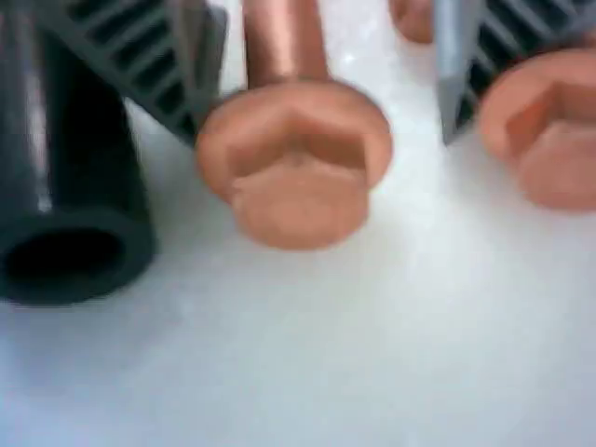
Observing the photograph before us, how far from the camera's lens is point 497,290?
0.386 ft

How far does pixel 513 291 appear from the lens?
11.7 cm

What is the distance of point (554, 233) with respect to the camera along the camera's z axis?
107 millimetres

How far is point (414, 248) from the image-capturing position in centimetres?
11.5

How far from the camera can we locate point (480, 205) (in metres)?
0.106

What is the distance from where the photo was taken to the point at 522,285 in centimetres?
11.6

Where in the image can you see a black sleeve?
(60, 196)

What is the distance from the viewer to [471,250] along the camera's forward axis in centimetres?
11.3

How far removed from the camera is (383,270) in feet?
0.396
